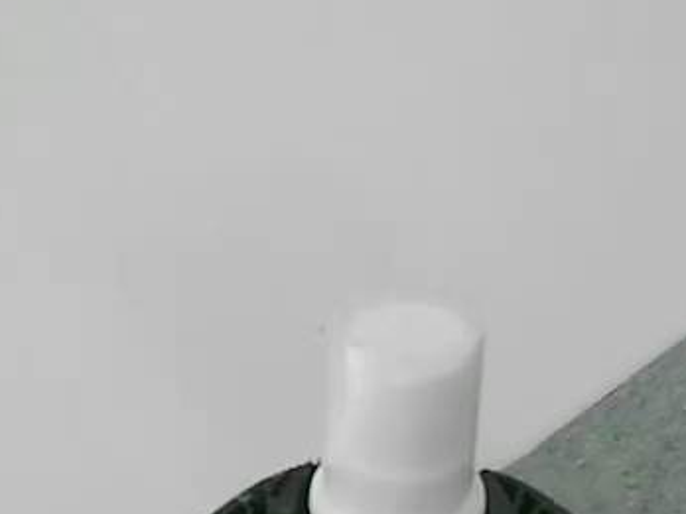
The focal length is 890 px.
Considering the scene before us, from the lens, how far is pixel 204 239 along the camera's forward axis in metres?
0.402

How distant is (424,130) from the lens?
39.9 centimetres

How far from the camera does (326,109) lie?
0.390m

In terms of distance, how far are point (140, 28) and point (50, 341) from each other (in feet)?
0.473

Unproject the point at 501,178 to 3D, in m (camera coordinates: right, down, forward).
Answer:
(0.073, -0.036, 0.409)

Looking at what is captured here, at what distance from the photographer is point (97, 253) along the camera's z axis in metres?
0.399

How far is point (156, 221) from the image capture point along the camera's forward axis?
397mm

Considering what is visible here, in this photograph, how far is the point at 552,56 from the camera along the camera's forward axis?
0.396 metres

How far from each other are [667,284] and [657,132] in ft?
0.246

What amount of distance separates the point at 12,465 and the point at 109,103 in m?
0.177

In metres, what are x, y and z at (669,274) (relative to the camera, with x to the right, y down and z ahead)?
(0.161, 0.008, 0.429)

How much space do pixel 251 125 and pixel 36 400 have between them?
0.161 meters

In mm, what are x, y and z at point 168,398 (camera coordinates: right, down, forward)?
(-82, 67, 424)

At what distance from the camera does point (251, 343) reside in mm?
419

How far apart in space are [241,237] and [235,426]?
0.094 meters

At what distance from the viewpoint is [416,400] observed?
10.6 cm

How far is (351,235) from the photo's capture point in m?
0.409

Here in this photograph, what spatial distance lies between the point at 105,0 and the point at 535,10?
0.582ft
